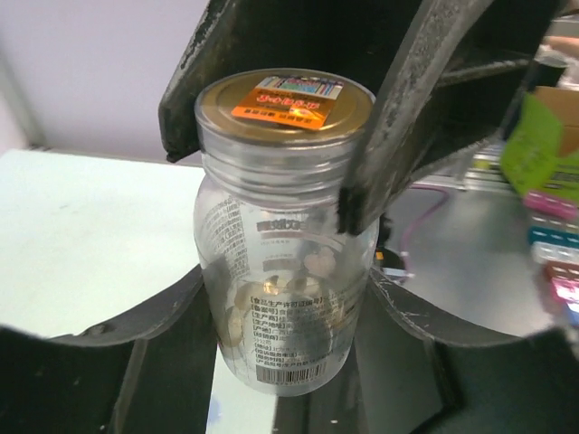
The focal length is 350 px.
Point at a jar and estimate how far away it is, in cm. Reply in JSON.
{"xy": [286, 278], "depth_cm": 8.8}
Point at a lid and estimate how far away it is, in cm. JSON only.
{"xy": [342, 108], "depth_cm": 8.0}
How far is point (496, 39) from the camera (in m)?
0.107
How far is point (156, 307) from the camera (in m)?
0.095
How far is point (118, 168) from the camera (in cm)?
81.1
